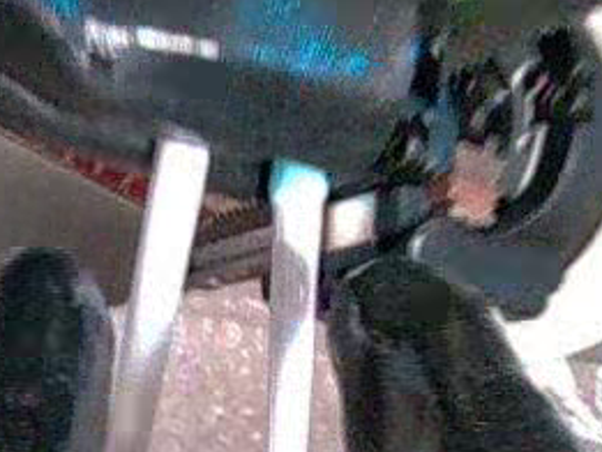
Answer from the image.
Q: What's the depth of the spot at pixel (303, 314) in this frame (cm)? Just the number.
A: 11.0
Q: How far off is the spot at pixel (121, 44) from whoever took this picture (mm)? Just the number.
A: 87
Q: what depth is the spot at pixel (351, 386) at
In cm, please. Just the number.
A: 9.4
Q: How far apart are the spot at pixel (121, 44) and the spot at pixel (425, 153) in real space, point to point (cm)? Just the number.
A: 5.3
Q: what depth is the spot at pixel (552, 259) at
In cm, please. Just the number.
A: 14.7
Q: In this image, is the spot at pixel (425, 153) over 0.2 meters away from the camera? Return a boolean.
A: false
